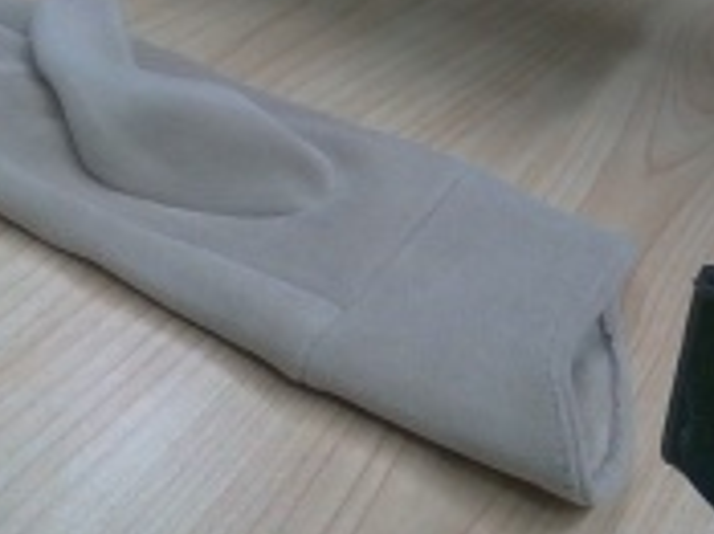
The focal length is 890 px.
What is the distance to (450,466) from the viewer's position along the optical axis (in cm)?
17.0

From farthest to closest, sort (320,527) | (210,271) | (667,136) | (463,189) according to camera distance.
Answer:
(667,136) > (463,189) > (210,271) > (320,527)

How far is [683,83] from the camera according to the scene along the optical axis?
1.019ft

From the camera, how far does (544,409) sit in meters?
0.17

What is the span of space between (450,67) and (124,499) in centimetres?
19.0

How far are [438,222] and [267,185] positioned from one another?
0.04 meters

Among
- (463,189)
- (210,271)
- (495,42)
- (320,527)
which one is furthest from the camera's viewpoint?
(495,42)

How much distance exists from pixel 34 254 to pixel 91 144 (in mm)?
34

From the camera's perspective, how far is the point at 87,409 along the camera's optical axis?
0.16 metres

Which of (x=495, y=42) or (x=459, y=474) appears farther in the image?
(x=495, y=42)

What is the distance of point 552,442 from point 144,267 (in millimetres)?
91

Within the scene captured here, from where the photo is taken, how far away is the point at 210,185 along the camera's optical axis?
0.21 m

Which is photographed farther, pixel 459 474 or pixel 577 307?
pixel 577 307

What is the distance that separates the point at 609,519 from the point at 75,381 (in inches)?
4.04

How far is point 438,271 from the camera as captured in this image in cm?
20.3

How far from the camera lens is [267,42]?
0.932ft

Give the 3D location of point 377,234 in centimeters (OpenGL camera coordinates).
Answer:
(0.4, 0.8, -21.0)

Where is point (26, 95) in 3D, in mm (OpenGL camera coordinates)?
(-86, 45, -221)

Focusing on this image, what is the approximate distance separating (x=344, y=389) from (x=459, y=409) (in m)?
0.02

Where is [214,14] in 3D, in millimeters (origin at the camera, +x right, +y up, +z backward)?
(-48, 85, -294)

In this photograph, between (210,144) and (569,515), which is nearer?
(569,515)

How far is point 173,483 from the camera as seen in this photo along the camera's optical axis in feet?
0.51

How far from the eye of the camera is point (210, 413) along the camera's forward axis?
168mm
